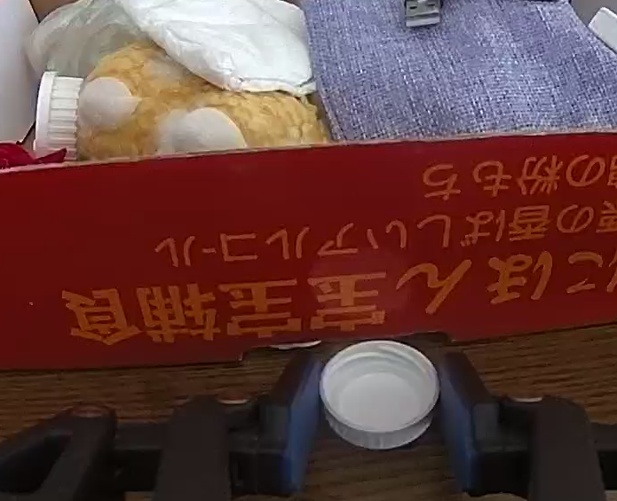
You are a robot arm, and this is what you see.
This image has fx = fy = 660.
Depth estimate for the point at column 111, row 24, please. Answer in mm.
About 278 mm.
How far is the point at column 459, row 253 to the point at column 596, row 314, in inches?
About 2.1 in.
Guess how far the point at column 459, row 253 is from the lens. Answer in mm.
About 161 mm.
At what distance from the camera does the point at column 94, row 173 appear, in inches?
About 5.5 in.
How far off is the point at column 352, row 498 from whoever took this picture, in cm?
About 15.0 cm.
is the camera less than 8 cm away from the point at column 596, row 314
No.
